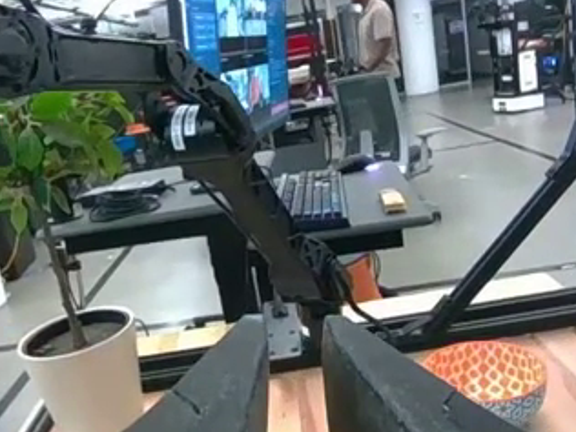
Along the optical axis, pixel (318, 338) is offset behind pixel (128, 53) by 14 inches.
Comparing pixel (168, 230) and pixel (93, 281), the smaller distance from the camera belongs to pixel (168, 230).
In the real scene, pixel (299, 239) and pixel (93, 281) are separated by 133 inches, point to point.
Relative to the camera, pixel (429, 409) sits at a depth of 3 inches.
